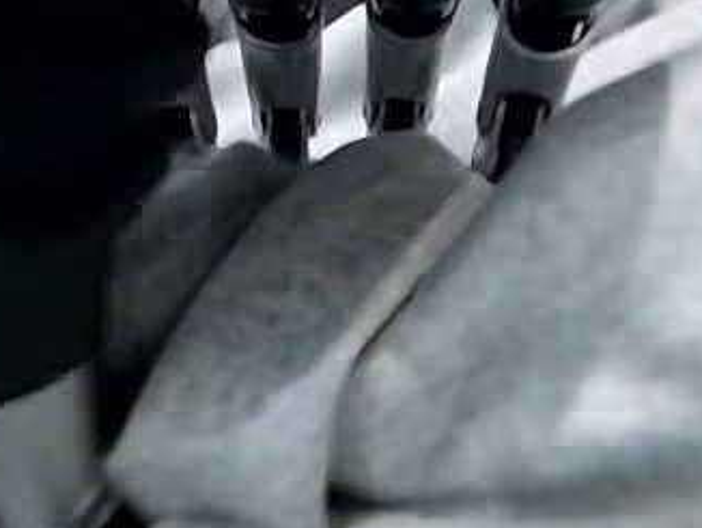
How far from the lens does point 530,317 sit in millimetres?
85

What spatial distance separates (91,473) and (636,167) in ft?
0.258

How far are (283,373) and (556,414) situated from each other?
0.111ft

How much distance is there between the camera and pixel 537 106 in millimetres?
136

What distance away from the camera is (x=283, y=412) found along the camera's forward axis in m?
0.077

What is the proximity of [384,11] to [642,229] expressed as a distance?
2.38 inches

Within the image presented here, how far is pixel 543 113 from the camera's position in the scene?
0.453 ft

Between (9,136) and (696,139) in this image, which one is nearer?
(9,136)

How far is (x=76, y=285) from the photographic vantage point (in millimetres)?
70

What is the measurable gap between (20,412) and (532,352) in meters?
0.061

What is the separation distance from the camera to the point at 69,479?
81 mm

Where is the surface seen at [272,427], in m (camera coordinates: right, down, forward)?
(-0.009, 0.019, 0.077)

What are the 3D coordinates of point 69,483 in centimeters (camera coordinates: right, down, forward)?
(-3.5, 2.7, 8.1)

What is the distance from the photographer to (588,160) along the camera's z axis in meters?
0.088

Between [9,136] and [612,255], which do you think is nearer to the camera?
[9,136]

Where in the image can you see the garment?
[285, 341]

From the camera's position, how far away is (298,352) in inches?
3.08
